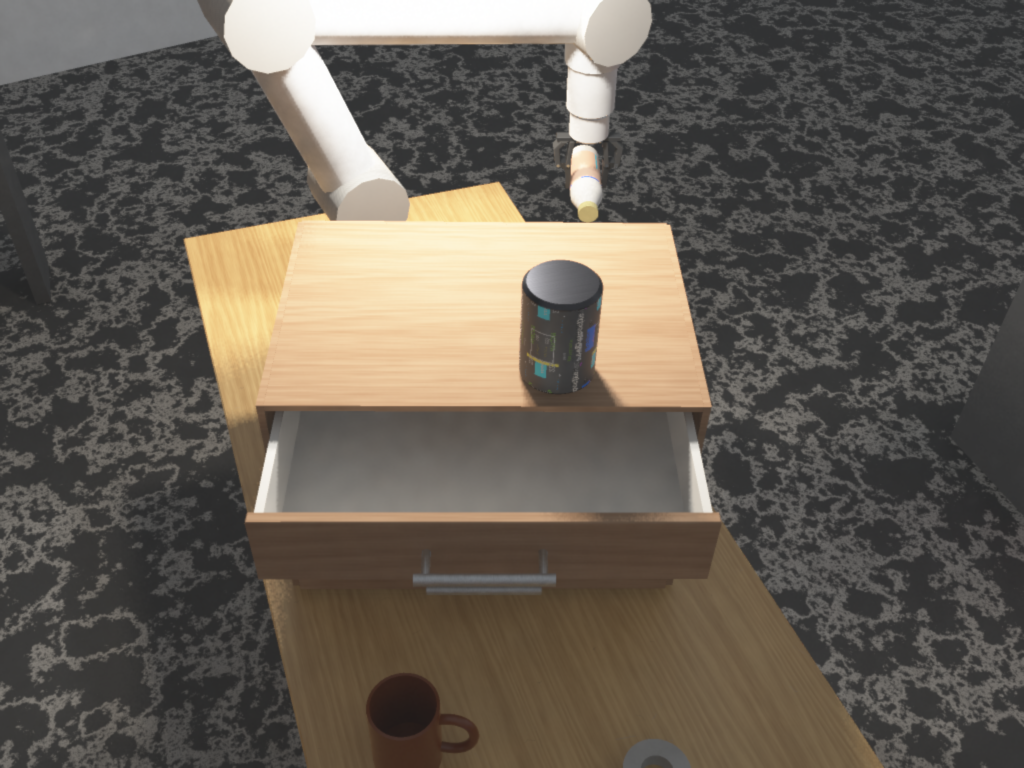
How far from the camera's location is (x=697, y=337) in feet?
8.14

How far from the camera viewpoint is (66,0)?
10.758 feet

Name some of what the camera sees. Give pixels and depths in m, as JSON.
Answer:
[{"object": "can", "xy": [559, 326], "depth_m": 0.909}]

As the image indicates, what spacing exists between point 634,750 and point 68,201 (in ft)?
8.05

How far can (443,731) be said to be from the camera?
102.2cm

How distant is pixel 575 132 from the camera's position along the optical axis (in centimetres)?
149.4

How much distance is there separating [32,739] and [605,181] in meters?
1.31

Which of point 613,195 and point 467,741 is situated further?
point 613,195

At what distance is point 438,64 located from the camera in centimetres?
350.0

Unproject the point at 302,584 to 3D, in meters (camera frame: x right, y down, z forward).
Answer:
(-0.231, 0.221, 1.126)

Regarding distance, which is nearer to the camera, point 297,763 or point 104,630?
point 297,763

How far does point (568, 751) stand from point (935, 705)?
3.425 feet

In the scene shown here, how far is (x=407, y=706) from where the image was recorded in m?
1.00

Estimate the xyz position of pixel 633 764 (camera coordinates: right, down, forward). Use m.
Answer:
(0.117, 0.367, 0.982)

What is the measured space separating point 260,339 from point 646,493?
0.69 meters

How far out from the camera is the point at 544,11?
1.30m

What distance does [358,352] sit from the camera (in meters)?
1.01

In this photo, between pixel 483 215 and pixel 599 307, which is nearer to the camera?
pixel 599 307
